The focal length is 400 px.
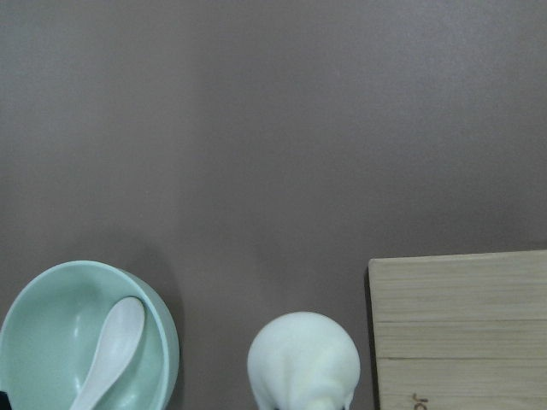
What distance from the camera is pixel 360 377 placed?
10.78 inches

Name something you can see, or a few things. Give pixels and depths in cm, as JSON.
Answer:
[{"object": "bowl", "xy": [46, 299], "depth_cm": 29.6}, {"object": "bun", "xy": [303, 358], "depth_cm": 14.2}]

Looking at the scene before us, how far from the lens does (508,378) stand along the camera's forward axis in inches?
9.48

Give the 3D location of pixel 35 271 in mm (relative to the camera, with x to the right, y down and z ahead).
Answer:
(-212, 60, 349)

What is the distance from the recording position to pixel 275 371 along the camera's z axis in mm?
142

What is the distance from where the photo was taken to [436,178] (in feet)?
0.928

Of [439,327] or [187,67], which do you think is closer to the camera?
[439,327]

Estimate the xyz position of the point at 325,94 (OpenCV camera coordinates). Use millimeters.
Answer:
(40, -86, 310)

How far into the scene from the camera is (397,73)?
300 mm

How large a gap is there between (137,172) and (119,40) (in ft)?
0.419

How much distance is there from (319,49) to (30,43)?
287mm

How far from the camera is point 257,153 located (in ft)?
1.038

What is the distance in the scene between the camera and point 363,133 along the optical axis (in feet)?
0.981

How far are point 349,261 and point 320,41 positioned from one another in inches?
6.93

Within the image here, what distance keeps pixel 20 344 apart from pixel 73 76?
23.7 cm

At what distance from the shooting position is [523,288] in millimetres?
246

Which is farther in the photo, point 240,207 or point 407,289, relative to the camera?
point 240,207

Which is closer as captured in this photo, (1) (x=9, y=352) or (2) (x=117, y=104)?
(1) (x=9, y=352)
